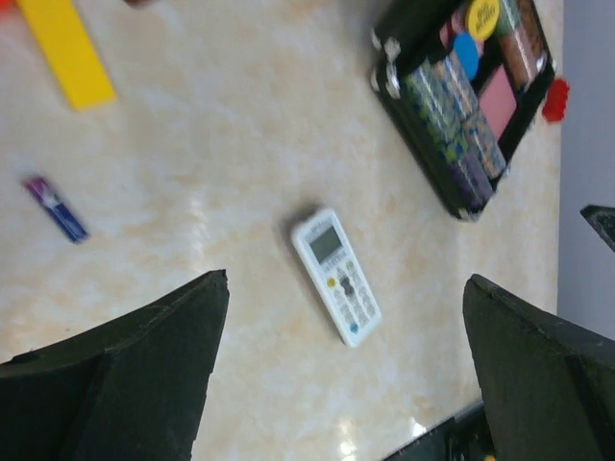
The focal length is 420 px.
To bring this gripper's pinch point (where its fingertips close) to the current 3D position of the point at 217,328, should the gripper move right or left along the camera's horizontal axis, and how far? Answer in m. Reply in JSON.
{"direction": "left", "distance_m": 0.043}

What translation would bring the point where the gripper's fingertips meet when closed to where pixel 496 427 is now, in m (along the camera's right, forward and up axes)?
(0.040, -0.037, -0.036)

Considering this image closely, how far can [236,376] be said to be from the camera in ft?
1.103

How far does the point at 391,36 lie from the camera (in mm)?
338

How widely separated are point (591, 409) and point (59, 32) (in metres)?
0.294

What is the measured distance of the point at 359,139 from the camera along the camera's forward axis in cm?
40.0

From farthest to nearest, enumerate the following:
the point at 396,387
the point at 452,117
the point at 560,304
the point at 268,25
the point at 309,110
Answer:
the point at 560,304 > the point at 396,387 > the point at 452,117 > the point at 309,110 > the point at 268,25

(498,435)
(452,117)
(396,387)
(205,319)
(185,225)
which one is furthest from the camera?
(396,387)

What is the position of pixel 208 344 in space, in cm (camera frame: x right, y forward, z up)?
(-3.1, 13.4, -3.6)

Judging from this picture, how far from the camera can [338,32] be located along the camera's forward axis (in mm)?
377

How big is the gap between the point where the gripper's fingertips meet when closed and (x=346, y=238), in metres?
0.219

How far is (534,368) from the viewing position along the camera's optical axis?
87 millimetres

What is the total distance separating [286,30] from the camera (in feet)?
1.131

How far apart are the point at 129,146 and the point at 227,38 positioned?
0.363 ft

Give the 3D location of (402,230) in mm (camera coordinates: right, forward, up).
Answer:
(103, 443, 1)

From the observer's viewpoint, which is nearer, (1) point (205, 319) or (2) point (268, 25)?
(1) point (205, 319)

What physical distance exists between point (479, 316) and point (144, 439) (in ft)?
0.318

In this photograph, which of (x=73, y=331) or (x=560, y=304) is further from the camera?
(x=560, y=304)

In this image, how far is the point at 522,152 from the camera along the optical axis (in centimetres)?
59.2

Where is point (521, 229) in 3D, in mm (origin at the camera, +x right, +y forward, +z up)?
(324, 603, 2)

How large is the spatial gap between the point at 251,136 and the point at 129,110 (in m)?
0.089

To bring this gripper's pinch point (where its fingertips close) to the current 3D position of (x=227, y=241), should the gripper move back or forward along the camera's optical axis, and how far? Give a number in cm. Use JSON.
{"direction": "forward", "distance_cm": 17.6}

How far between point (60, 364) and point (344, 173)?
33.6 cm

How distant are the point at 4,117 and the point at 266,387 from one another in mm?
261

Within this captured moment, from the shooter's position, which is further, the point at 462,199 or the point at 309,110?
the point at 462,199

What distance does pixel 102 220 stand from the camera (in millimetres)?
274

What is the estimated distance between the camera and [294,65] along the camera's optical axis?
13.82 inches
